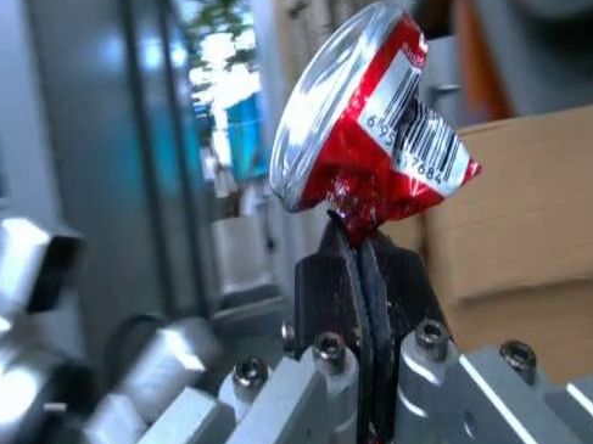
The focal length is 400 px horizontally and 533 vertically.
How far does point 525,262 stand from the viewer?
1.757 feet

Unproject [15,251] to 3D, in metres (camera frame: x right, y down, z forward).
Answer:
(-0.167, 0.013, 0.238)

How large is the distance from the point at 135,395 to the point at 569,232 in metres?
0.57

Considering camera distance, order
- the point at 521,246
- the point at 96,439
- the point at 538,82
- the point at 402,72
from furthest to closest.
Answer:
the point at 538,82 → the point at 521,246 → the point at 96,439 → the point at 402,72

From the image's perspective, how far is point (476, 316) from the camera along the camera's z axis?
1.831 ft

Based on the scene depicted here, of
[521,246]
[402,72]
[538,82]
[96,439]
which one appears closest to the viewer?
[402,72]

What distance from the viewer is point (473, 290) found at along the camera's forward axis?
0.53 m

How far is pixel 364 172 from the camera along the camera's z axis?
129mm

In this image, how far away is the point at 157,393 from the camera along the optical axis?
8.85 inches

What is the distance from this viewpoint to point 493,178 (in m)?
0.55

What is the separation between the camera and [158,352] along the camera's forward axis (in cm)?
23.0

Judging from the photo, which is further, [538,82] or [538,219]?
[538,82]

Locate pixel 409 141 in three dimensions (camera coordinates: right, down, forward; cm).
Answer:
(3.7, -2.0, 13.0)

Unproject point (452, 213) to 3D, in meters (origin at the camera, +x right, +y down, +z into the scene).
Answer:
(0.217, -0.009, 0.544)

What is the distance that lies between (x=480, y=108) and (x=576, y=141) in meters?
0.46

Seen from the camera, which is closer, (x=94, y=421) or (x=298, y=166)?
(x=298, y=166)

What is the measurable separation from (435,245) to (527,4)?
0.48m

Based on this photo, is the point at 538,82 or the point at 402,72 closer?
the point at 402,72

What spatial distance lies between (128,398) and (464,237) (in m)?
0.46

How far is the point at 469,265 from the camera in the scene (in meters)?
0.54

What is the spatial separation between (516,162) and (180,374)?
51.7 cm

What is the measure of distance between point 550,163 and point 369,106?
545mm

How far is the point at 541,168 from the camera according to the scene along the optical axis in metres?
0.55
